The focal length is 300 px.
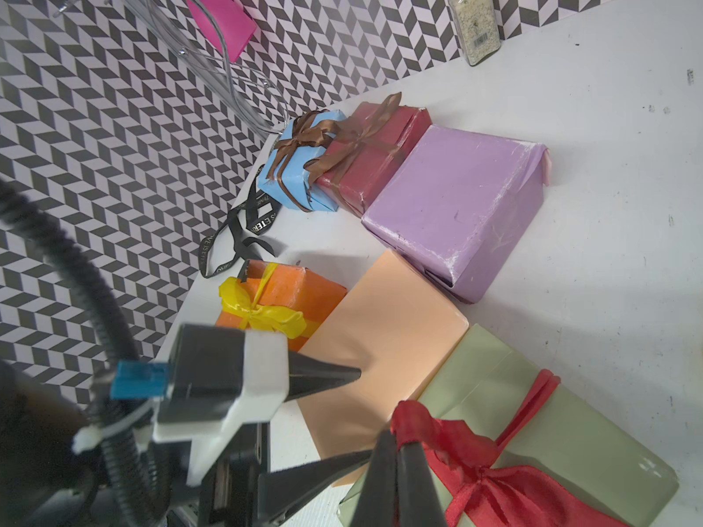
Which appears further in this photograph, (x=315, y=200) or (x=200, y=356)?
(x=315, y=200)

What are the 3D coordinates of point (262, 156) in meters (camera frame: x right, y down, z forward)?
(-0.218, -0.250, 0.768)

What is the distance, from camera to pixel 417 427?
0.10 meters

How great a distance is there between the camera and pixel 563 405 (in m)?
0.17

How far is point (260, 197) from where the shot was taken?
0.64 metres

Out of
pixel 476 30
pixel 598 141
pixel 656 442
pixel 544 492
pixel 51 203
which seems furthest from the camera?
pixel 51 203

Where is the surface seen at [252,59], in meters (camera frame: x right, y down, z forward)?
(-0.217, -0.425, 0.692)

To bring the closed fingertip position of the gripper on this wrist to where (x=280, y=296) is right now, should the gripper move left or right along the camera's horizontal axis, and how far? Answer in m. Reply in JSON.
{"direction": "left", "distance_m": 0.091}

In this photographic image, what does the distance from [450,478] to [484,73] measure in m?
0.50

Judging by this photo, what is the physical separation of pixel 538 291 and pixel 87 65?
2.658ft

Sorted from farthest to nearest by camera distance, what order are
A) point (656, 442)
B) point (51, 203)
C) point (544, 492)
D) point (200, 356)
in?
1. point (51, 203)
2. point (656, 442)
3. point (544, 492)
4. point (200, 356)

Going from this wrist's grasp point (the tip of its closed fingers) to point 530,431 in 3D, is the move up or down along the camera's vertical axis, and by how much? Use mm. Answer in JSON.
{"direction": "down", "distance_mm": 44}

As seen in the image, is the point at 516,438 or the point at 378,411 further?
the point at 378,411

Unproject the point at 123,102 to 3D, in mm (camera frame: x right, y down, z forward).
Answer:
(-443, -294, 627)

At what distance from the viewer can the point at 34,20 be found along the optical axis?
1.782 feet

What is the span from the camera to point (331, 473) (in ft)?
0.63

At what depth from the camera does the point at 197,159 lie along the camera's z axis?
73.5 cm

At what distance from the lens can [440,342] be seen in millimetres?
227

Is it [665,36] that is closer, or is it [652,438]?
[652,438]

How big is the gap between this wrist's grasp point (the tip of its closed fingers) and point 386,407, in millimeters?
147

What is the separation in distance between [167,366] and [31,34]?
0.71 metres

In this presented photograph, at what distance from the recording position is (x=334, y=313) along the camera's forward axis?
301 millimetres

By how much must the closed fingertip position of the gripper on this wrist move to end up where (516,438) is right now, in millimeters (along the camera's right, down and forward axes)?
(89, 48, 80)

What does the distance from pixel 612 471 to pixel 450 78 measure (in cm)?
51.4

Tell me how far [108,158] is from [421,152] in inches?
24.27

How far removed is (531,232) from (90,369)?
763 millimetres

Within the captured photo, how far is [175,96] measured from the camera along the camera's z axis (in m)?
0.70
